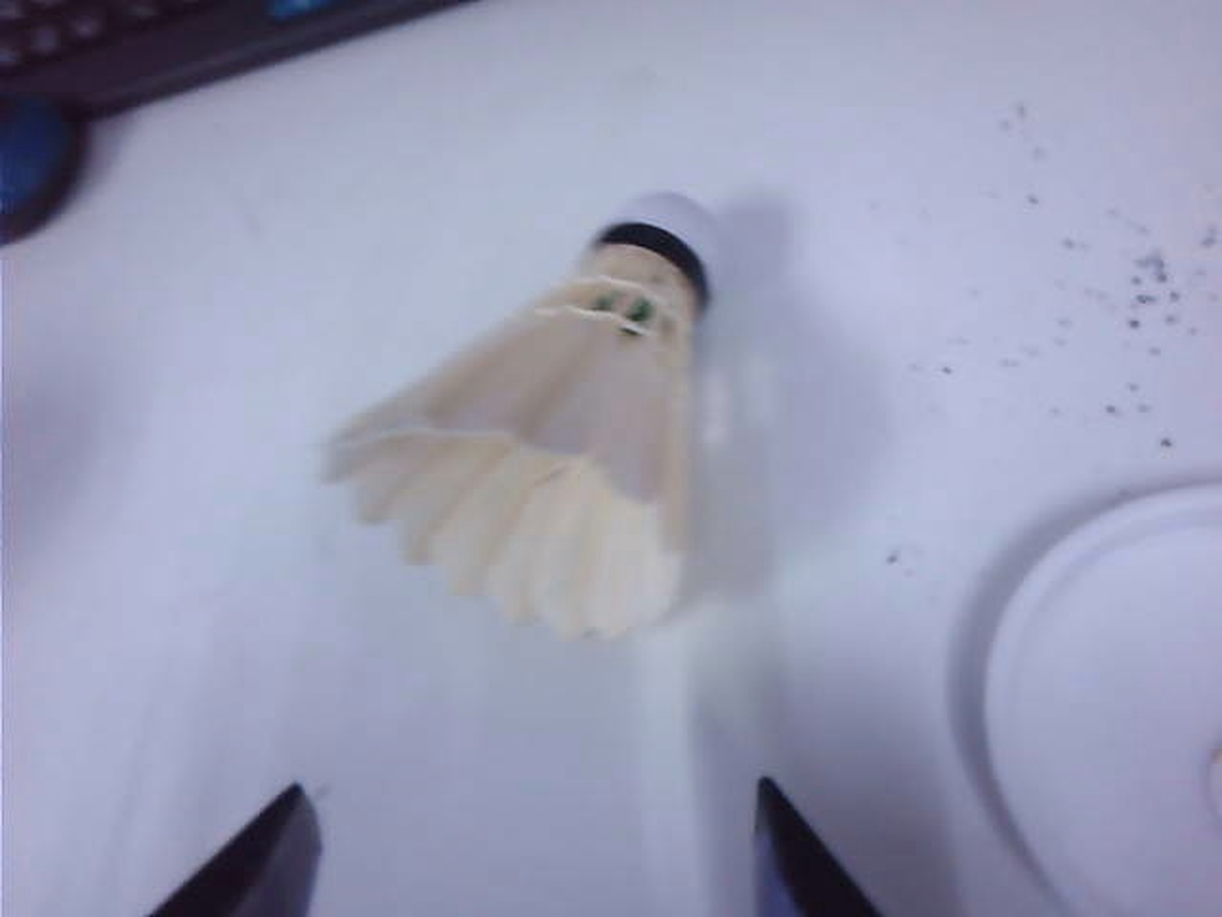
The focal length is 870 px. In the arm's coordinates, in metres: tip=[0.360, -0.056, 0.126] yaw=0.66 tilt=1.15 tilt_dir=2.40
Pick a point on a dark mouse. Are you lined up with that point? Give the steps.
Dark mouse: pixel (41, 134)
Where the gripper would land if it went straight down: (690, 867)
Offset right in the image ≈ -0.206 m
Offset up in the image ≈ 0.219 m
Image right, in the arm's axes = (cos(yaw), sin(yaw)) = (cos(0.66), sin(0.66)) = (0.790, 0.613)
Image up, in the arm's axes = (-sin(yaw), cos(yaw)) = (-0.613, 0.790)
Move = offset right × image right + offset up × image up = -0.206 × (0.790, 0.613) + 0.219 × (-0.613, 0.790) = (-0.297, 0.047) m
New position = tip + move = (0.360, -0.056) + (-0.297, 0.047) = (0.063, -0.009) m
Length of the move = √((-0.297)² + 0.047²) = 0.301 m
Lined up (within 0.02 m)? 0.301 ≥ 0.02, so no
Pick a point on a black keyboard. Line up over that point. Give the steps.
Black keyboard: pixel (96, 56)
Where the gripper would land if it went straight down: (690, 867)
Offset right in the image ≈ -0.193 m
Offset up in the image ≈ 0.251 m
Image right, in the arm's axes = (cos(yaw), sin(yaw)) = (cos(0.66), sin(0.66)) = (0.790, 0.613)
Image up, in the arm's axes = (-sin(yaw), cos(yaw)) = (-0.613, 0.790)
Move = offset right × image right + offset up × image up = -0.193 × (0.790, 0.613) + 0.251 × (-0.613, 0.790) = (-0.306, 0.080) m
New position = tip + move = (0.360, -0.056) + (-0.306, 0.080) = (0.054, 0.024) m
Length of the move = √((-0.306)² + 0.080²) = 0.316 m
Lined up to begin with (within 0.02 m)? 0.316 ≥ 0.02, so no
